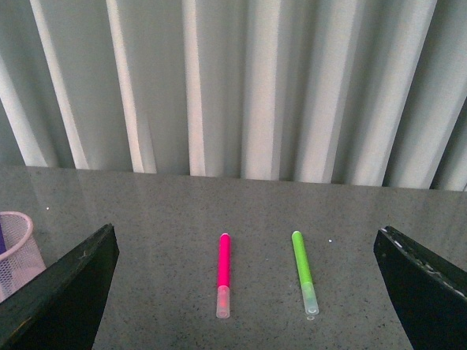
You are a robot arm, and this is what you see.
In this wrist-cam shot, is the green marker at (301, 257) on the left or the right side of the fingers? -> Right.
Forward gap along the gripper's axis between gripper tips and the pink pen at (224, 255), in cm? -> 24.2cm.
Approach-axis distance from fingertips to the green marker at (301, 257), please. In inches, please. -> 9.4in.
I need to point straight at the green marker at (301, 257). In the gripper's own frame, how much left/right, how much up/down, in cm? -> Right 11.2cm, down 26.1cm.
